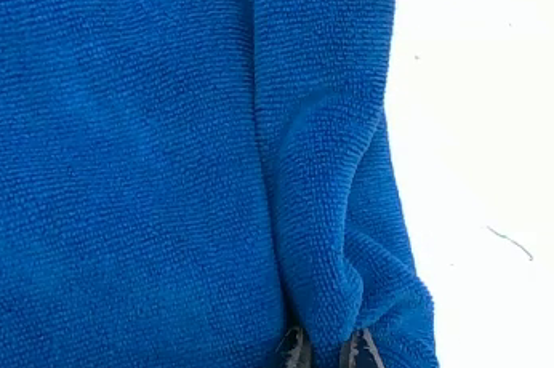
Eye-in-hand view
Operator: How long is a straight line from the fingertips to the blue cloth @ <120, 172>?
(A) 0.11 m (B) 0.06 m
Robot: B
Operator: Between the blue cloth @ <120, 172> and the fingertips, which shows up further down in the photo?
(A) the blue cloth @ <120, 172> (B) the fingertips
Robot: B
